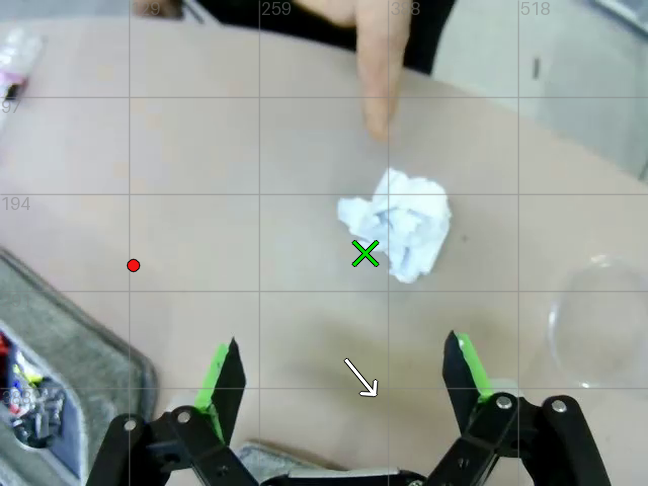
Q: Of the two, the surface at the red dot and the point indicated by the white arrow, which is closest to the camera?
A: point indicated by the white arrow
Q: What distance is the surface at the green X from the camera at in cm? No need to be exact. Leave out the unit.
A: 23
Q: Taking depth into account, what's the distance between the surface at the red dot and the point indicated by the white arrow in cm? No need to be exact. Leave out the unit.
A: 20
